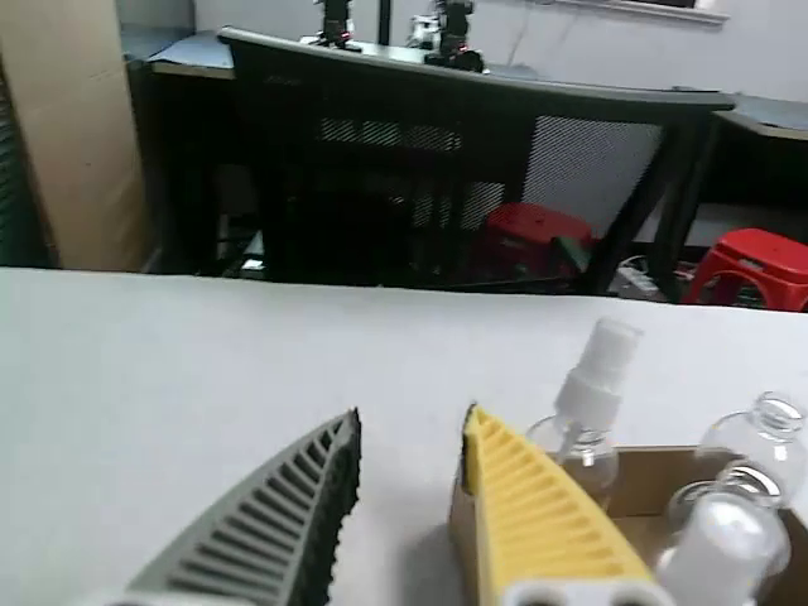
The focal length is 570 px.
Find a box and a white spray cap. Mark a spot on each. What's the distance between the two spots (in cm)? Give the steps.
Box: pixel (652, 472), depth ≈ 30.9 cm
White spray cap: pixel (590, 397), depth ≈ 22.4 cm
Difference in the image plane ≈ 8.2 cm
Depth difference = 30.9 − 22.4 = 8.5 cm
Straight-line distance = √(difference in the image plane² + depth difference²) = √(8.2² + 8.5²) = 11.8 cm
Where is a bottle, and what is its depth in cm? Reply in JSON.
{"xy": [573, 436], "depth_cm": 23.0}
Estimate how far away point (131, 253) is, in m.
1.258
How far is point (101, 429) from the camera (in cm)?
34.0
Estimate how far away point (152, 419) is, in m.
0.351
